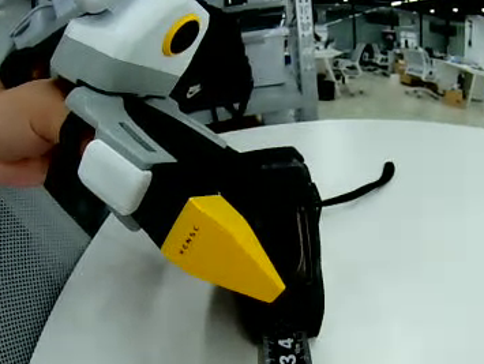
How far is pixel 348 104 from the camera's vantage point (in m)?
3.318

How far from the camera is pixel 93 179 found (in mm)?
113

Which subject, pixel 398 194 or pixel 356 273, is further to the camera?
pixel 398 194

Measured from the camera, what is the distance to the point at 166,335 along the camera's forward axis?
0.158 metres

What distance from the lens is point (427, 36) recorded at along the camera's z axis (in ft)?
13.519

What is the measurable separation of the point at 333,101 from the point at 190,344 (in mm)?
3728

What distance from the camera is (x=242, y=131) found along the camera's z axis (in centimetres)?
49.8

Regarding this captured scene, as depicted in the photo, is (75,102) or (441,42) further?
(441,42)

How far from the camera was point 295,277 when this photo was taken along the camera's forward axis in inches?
4.99

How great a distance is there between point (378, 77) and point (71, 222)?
5.215 m

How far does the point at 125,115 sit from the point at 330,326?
6.25 inches

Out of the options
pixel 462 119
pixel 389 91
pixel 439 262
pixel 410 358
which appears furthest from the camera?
pixel 389 91

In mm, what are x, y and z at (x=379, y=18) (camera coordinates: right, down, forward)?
(2230, -3206, 4290)

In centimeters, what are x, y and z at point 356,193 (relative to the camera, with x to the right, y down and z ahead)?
(10.0, 0.7, 24.1)

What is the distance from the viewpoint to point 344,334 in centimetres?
13.4

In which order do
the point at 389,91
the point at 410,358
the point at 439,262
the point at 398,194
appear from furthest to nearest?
1. the point at 389,91
2. the point at 398,194
3. the point at 439,262
4. the point at 410,358

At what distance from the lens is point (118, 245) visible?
0.261 metres

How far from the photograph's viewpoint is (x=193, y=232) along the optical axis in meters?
0.113

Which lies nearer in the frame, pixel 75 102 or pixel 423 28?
pixel 75 102

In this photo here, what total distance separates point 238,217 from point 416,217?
17.1 centimetres

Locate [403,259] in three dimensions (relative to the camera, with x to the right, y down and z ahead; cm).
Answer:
(11.2, 5.0, 17.3)

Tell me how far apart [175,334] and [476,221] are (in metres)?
0.260

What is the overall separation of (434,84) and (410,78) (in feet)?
1.300
